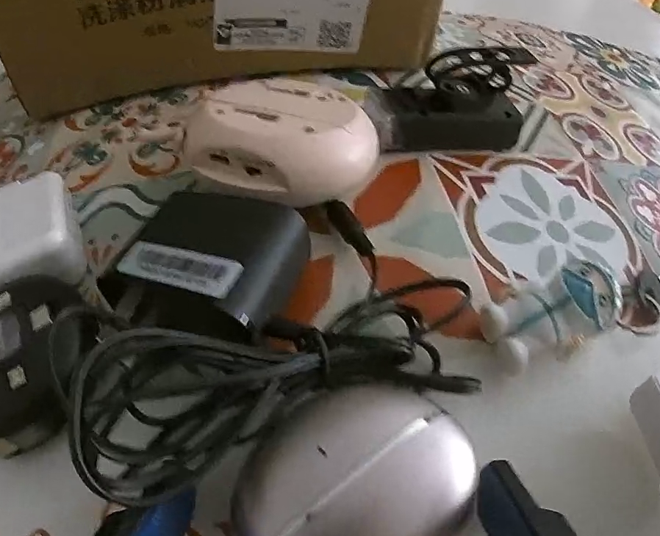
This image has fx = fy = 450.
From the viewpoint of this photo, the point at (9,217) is 0.14 meters away.
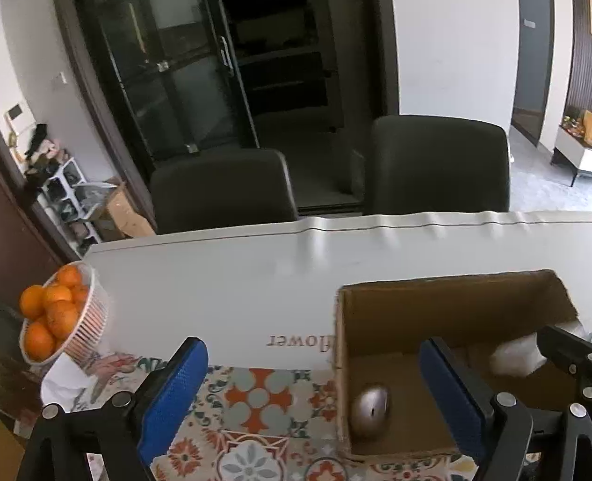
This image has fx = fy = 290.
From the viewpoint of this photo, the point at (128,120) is 1.36 meters away.
